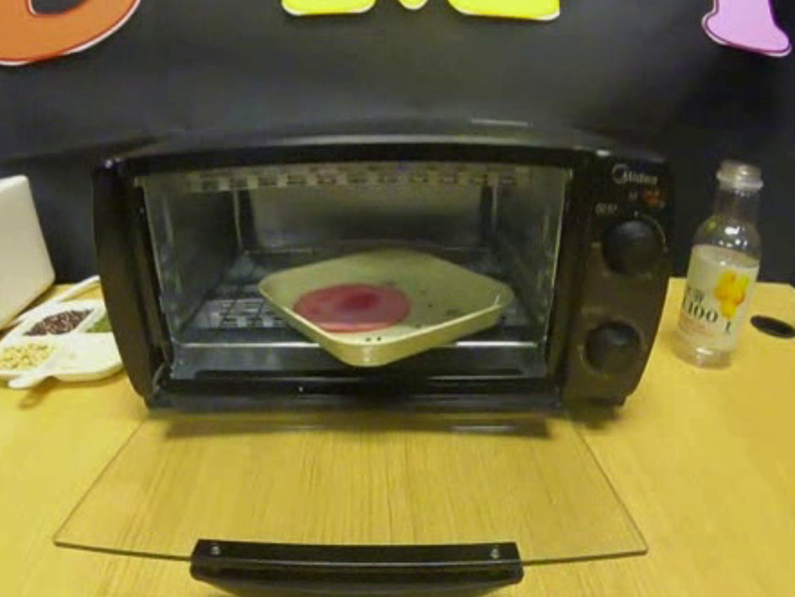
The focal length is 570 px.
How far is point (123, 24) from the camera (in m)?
0.489
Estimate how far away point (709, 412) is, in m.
0.358
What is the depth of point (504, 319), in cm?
36.3
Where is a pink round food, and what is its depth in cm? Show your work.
Location: (351, 308)
Opposite edges: (294, 308), (410, 308)
Size in the image = 410 - 294 = 116 px
True size ≈ 7.4 cm
Distance = focal length × true size / size in the image = 570 × 7.4 / 116 = 36.4 cm
